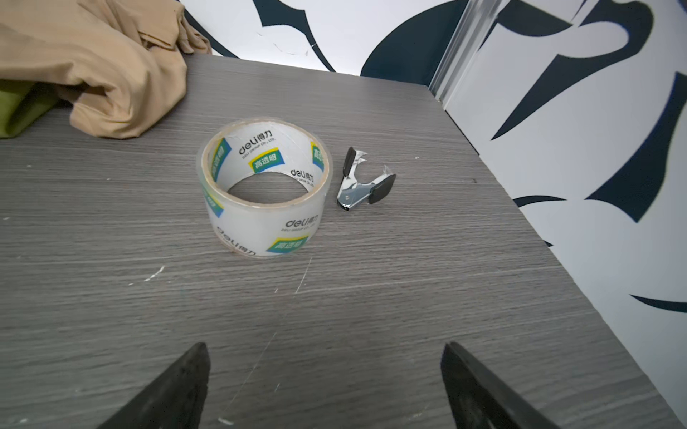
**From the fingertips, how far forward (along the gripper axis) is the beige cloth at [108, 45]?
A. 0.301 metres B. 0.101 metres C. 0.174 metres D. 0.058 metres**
C. 0.174 metres

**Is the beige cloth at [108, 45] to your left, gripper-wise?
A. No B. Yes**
B. Yes

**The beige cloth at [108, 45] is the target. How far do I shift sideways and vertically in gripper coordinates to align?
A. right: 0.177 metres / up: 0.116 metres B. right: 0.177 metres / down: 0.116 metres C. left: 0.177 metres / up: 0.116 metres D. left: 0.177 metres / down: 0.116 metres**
C. left: 0.177 metres / up: 0.116 metres

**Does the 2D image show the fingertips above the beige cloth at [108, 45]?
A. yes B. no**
B. no

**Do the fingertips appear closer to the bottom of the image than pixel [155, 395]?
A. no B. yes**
A. no

